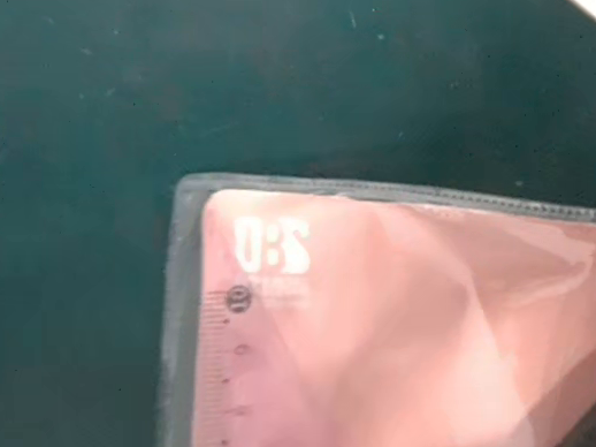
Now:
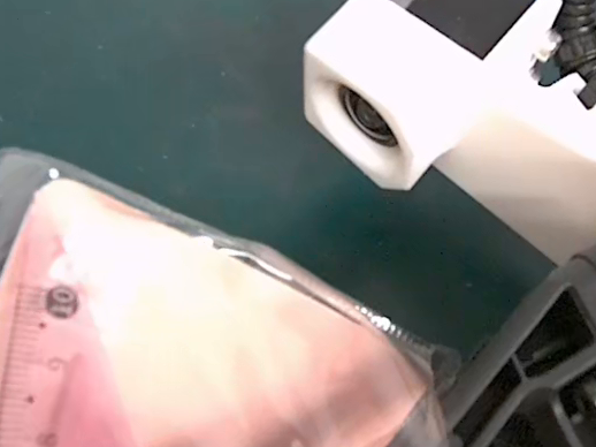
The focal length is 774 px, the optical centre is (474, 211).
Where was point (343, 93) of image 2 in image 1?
moved
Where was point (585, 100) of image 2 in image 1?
moved
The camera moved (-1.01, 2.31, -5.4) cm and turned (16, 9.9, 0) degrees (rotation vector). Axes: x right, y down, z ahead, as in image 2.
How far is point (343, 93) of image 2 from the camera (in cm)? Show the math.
In image 1: it moved, so can't triangulate
Depth by eye ≈ 16.7 cm
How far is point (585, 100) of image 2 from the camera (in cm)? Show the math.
In image 1: it moved, so can't triangulate
Depth by eye ≈ 16.1 cm
